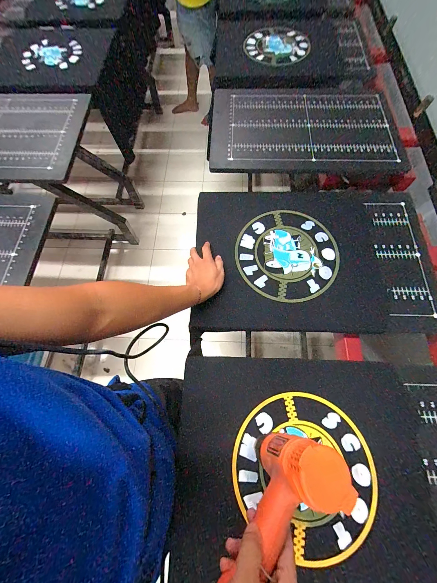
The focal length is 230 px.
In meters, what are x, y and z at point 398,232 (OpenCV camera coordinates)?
(0.482, -0.156, 0.618)

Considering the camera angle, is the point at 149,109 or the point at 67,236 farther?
the point at 149,109

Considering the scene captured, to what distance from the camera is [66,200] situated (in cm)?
124.2

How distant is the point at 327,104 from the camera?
814 mm

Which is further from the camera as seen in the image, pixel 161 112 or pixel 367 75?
pixel 161 112

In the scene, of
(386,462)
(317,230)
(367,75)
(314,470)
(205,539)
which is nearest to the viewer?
(314,470)

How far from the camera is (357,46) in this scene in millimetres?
937

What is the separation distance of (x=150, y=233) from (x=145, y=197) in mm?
473

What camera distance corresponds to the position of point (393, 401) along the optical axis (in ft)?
1.550

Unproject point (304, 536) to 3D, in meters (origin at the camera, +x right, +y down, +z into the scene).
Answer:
(0.152, 0.433, 0.408)

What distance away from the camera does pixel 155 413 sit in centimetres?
43.4

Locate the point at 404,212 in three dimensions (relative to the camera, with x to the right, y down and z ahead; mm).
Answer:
(516, -219, 641)

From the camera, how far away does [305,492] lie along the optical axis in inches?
9.57

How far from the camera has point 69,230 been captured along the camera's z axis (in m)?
1.790

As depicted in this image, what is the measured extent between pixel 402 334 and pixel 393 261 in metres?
0.183

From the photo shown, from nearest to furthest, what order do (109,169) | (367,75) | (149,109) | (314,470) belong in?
(314,470), (367,75), (109,169), (149,109)

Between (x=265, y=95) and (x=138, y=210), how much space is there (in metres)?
1.313

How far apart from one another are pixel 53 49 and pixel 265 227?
1389 mm

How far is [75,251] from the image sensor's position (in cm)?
178.5

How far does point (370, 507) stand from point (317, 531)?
10.4 cm

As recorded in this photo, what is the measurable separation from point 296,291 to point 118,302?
0.405 metres

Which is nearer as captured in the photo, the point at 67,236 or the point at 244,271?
the point at 244,271

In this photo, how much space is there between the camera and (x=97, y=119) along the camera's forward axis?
2.165 m
